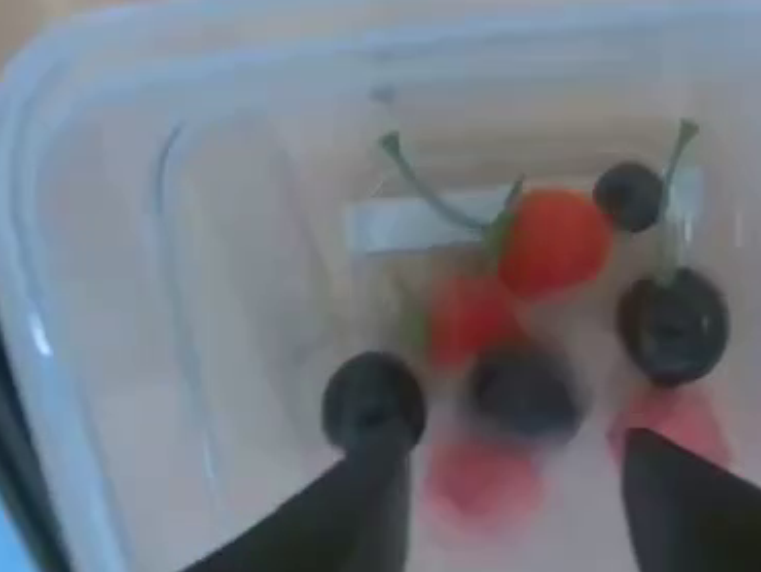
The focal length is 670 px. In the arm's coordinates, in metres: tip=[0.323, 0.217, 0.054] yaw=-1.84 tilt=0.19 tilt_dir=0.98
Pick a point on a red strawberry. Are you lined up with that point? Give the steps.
Red strawberry: pixel (558, 233)
Where the gripper would land: (546, 381)
Error right in the picture ≈ 0.001 m
Error up in the picture ≈ 0.033 m
Picture right, in the arm's axes = (cos(yaw), sin(yaw)) = (cos(-1.84), sin(-1.84)) = (-0.266, -0.964)
Picture up, in the arm's axes = (-sin(yaw), cos(yaw)) = (0.964, -0.266)
Move = error right × picture right + error up × picture up = 0.001 × (-0.266, -0.964) + 0.033 × (0.964, -0.266) = (0.032, -0.010) m
New position = tip + move = (0.323, 0.217) + (0.032, -0.010) = (0.355, 0.207) m
Distance to move = √(0.032² + (-0.010)²) = 0.034 m
Lined up (within 0.02 m)? 0.034 ≥ 0.02, so no
